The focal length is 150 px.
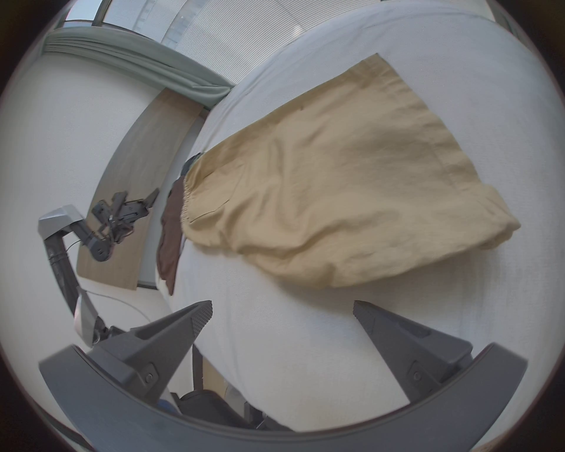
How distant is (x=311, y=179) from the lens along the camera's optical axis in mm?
145

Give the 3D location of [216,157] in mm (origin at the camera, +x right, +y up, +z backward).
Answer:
(-135, 144, -287)

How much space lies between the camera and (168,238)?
44.6 centimetres

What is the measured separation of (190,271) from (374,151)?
1.330ft

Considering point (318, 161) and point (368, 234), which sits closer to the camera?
point (368, 234)

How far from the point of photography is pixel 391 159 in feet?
0.34

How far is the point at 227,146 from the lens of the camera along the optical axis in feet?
0.88

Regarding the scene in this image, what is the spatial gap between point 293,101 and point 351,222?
208 millimetres

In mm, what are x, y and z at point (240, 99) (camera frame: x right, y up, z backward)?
(-171, 525, -506)

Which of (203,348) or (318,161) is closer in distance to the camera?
(318,161)

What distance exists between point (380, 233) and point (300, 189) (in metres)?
0.08

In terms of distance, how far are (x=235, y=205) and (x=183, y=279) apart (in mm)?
311

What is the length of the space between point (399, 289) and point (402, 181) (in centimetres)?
8.0

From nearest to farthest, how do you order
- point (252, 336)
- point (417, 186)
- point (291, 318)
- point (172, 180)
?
point (417, 186) → point (291, 318) → point (252, 336) → point (172, 180)

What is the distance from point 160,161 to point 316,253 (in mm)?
1173

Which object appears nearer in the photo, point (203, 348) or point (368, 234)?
point (368, 234)

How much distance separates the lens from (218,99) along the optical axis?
927mm

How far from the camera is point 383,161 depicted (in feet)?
0.36

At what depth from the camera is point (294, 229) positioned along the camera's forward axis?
127 mm

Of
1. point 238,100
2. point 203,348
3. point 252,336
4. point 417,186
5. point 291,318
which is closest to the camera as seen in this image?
point 417,186

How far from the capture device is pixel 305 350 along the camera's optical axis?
4.36 inches

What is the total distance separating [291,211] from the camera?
0.452 ft

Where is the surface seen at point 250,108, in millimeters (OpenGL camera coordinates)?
(-92, 352, -377)
